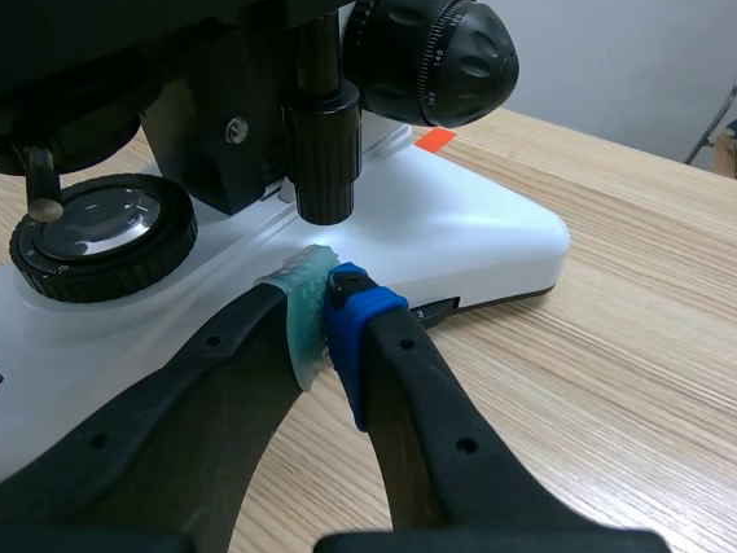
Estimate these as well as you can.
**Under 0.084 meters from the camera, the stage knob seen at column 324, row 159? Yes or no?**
No.

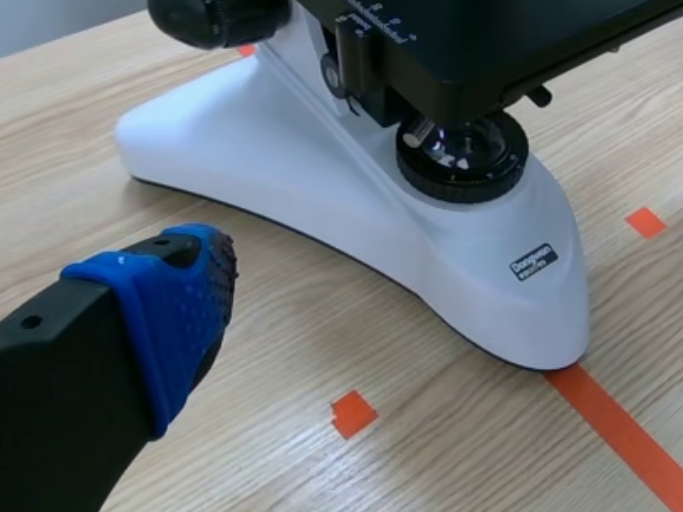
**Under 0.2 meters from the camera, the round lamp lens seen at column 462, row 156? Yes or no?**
No.

